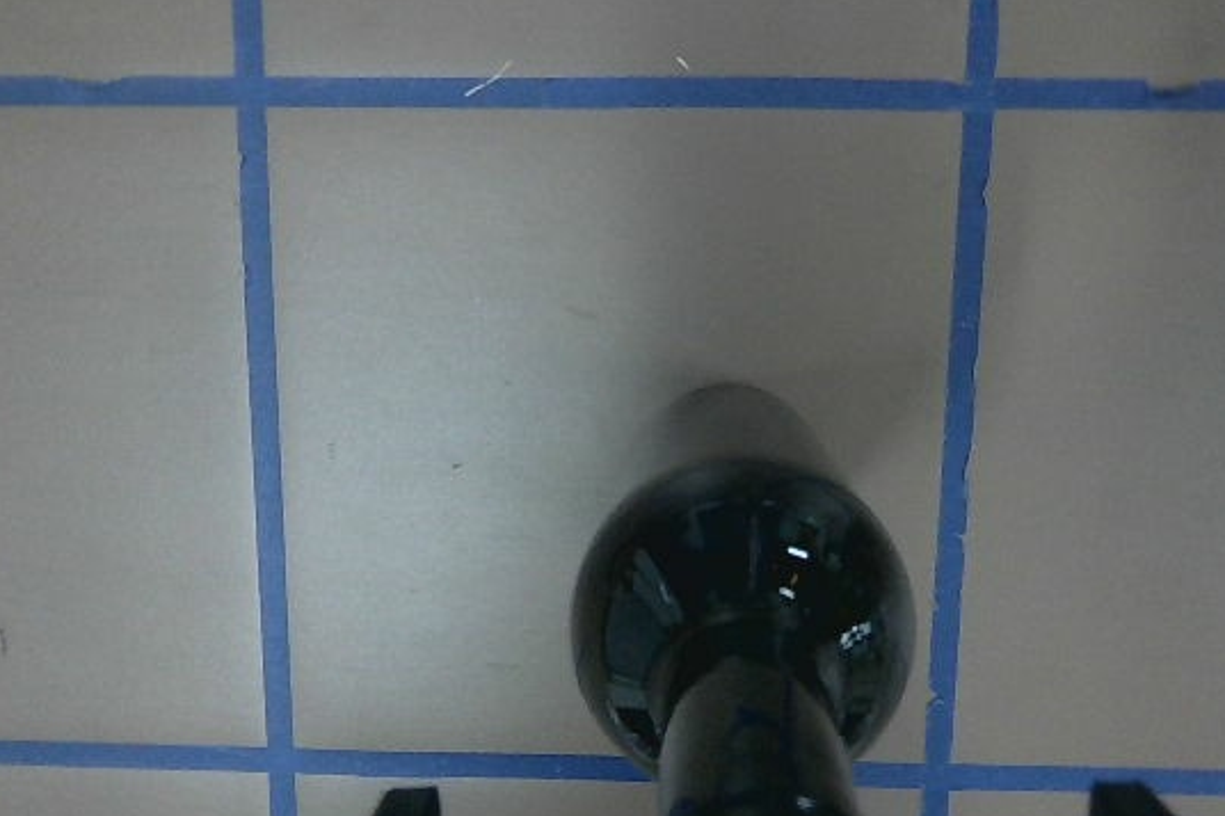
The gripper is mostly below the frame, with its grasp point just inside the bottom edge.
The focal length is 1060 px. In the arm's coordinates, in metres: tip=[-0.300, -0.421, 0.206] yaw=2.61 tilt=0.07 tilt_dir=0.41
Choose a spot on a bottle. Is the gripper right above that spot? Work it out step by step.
Bottle: at (743, 606)
Going straight down, the gripper lands at: (735, 496)
Offset right in the picture ≈ -0.002 m
Offset up in the picture ≈ 0.019 m, after correcting for the viewing angle (in raw pixels, the point is below the landing spot)
Picture right, in the arm's axes = (cos(yaw), sin(yaw)) = (cos(2.61), sin(2.61)) = (-0.862, 0.507)
Picture up, in the arm's axes = (-sin(yaw), cos(yaw)) = (-0.507, -0.862)
Move = offset right * picture right + offset up * picture up = -0.002 * (-0.862, 0.507) + 0.019 * (-0.507, -0.862) = (-0.008, -0.017) m
New position = tip + move = (-0.300, -0.421) + (-0.008, -0.017) = (-0.308, -0.438) m
Distance to move = sqrt((-0.008)^2 + (-0.017)^2) = 0.019 m
Lined up (within 0.02 m)? 0.019 < 0.02, so yes
